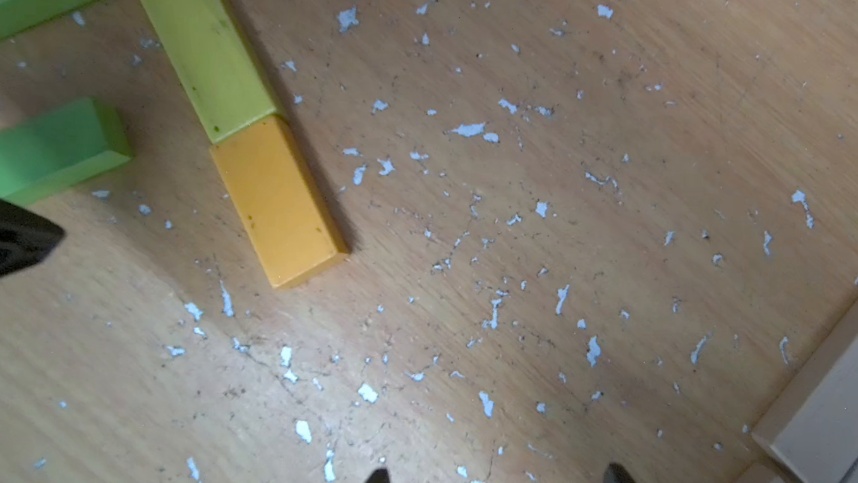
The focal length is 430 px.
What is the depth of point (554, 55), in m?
0.193
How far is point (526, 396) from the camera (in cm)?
17.8
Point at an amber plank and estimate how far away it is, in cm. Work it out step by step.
Location: (281, 200)
Endpoints: (242, 130), (312, 272)
Span in pixels = sqrt((312 - 242)**2 + (272 - 130)**2) = 158 px
Real span ~ 6.1 cm
Depth = focal length * real span / span in pixels = 430 * 6.1 / 158 = 16.6 cm
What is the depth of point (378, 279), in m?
0.181
